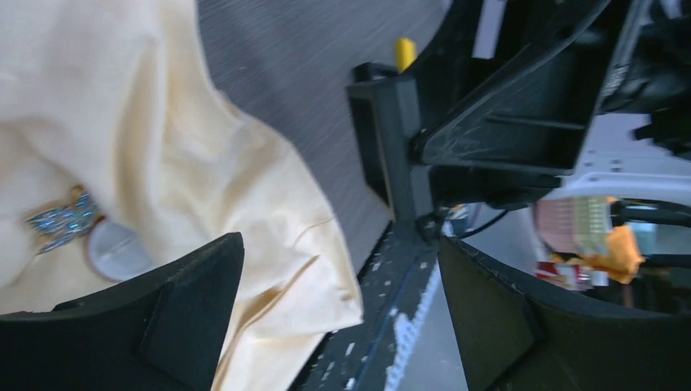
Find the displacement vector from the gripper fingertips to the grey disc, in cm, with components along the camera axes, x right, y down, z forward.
(-12.8, 1.2, 4.8)

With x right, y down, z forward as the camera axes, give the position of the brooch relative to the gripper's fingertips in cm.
(-14.1, -0.5, 2.8)

